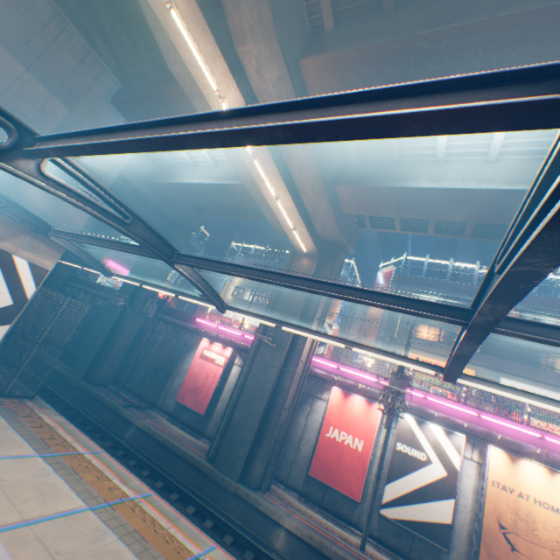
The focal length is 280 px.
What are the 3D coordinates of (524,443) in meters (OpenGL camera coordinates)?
(10.47, -6.99, -11.99)

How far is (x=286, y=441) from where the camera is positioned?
15.6 m

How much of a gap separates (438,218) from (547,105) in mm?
12570

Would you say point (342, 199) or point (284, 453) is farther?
point (284, 453)

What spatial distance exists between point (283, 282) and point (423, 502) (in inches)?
500

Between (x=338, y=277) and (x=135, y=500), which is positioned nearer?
(x=135, y=500)

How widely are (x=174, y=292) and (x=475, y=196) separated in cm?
1255

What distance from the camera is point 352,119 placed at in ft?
6.71

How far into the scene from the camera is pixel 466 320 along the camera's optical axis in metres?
4.48

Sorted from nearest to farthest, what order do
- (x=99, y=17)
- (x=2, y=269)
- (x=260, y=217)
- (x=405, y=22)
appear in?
(x=405, y=22) < (x=2, y=269) < (x=99, y=17) < (x=260, y=217)

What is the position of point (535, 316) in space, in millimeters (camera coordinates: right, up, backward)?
(21421, -3050, -23516)

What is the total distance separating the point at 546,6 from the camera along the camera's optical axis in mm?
5957

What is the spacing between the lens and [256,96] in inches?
371

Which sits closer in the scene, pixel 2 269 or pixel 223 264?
pixel 223 264

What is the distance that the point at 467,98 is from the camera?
1.84 metres

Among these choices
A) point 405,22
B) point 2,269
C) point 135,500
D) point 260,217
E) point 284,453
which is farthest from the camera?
point 260,217

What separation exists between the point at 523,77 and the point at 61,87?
16361mm

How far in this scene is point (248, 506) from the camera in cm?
1248

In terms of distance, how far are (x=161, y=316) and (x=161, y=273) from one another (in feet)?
11.6

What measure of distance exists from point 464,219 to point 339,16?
895 centimetres

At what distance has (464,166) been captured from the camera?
11125 mm

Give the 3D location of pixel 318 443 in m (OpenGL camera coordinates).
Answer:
(2.00, -8.39, -14.40)

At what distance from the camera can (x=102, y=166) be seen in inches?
544
